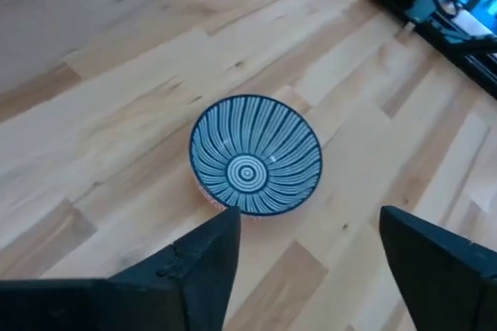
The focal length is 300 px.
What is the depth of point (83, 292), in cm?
3.5
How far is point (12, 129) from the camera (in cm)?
26.4
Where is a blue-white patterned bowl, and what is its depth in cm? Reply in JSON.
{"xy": [255, 153], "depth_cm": 32.0}
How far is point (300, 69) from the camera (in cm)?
41.1
